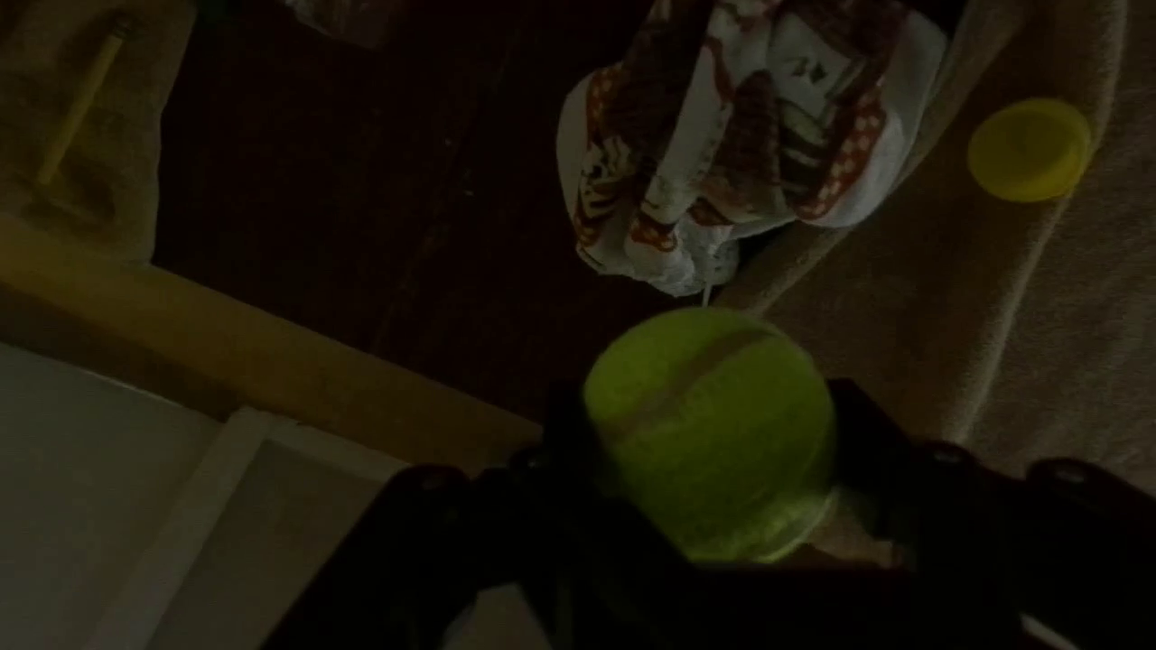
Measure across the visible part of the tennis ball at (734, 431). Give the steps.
Physical size ≈ 5.1 cm
Opposite edges: (609, 475), (830, 399)
Apparent size = √((830 - 609)² + (475 - 399)²) = 234 px
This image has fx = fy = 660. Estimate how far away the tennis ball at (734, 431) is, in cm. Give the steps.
Distance = focal length · physical size / apparent size = 660 · 5.1 / 234 = 14.4 cm
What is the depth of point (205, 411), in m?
1.88
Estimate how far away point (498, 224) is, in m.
0.48
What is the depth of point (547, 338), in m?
0.54
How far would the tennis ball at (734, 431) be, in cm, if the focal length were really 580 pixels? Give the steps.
Distance = focal length · physical size / apparent size = 580 · 5.1 / 234 = 12.6 cm
